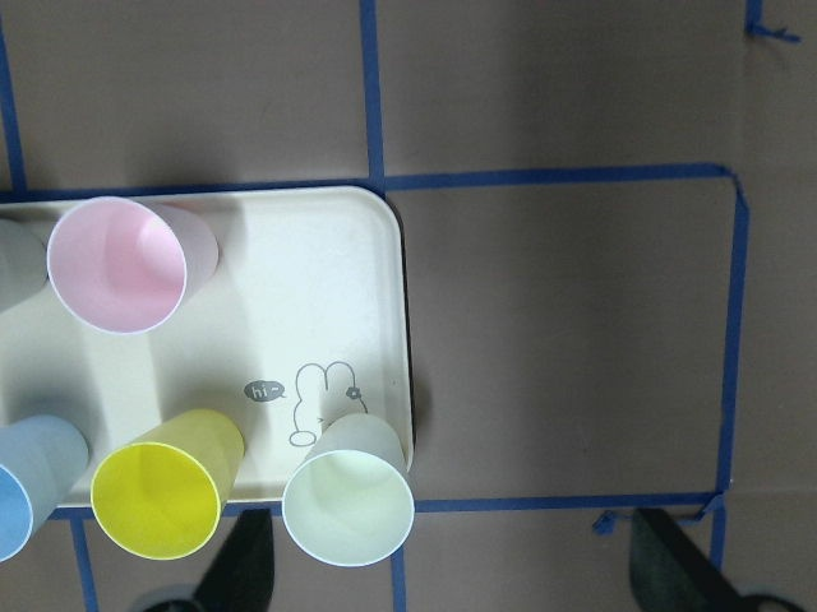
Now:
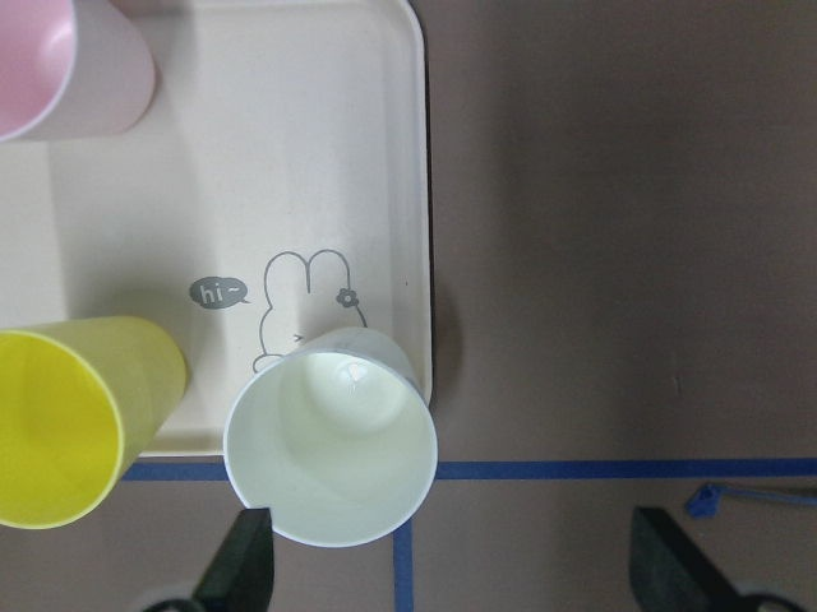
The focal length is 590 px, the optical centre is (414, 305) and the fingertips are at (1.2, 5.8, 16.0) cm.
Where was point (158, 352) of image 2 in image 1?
[229, 437]
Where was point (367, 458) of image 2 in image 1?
[371, 502]
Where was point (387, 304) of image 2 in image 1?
[381, 396]
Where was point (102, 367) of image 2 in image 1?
[202, 458]
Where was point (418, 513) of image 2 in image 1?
[405, 543]
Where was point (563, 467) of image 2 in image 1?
[505, 502]
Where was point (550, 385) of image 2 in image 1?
[494, 448]
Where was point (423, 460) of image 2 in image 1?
[406, 508]
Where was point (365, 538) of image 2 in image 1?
[371, 560]
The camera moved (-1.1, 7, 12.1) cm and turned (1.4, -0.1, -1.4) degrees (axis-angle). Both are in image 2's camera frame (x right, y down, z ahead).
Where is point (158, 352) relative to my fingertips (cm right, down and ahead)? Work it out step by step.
Match in image 1: (229, 437)
Lens distortion: small
Corrected for the turn = (229, 437) rotated by (-1.4, 0.1, 1.4) degrees = (226, 448)
Disparity in y = 448 - 352 = 96 px
Pixels from centre = 448 - 305 = 143 px
Depth = (focal length · move down - pixels from centre · move ahead) / disparity = (590 · 7 - 143 · 12.1) / 96 = (4130 - 1730.3) / 96 = 2399.7 / 96 = 25.0 cm
Right of the camera = (x - centre x) · depth / focal length = (158 - 414) · 25.0 / 590 = -10.8 cm
Down from the camera = (y - centre y) · depth / focal length = (352 - 305) · 25.0 / 590 = 2.0 cm
From the fingertips = (right, down, depth) - fingertips = (-10.8, 2.0, 25.0) - (1.2, 5.8, 16.0) = (-12.0, -3.8, 9.0) cm
Is that point where the fingertips would close? no
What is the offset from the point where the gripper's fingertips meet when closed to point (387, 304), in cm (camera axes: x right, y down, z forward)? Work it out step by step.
Match in image 1: (381, 396)
Lens distortion: small
Corrected for the turn = (381, 396) rotated by (-1.4, 0.1, 1.4) degrees = (380, 410)
Disparity in y = 410 - 304 = 106 px
Pixels from centre = 410 - 305 = 105 px
Depth = (focal length · move down - pixels from centre · move ahead) / disparity = (590 · 7 - 105 · 12.1) / 106 = (4130 - 1270.5) / 106 = 2859.5 / 106 = 27.0 cm
Right of the camera = (x - centre x) · depth / focal length = (387 - 414) · 27.0 / 590 = -1.2 cm
Down from the camera = (y - centre y) · depth / focal length = (304 - 305) · 27.0 / 590 = 0.0 cm
From the fingertips = (right, down, depth) - fingertips = (-1.2, 0.0, 27.0) - (1.2, 5.8, 16.0) = (-2.4, -5.8, 11.0) cm
Is that point where the fingertips would close? no
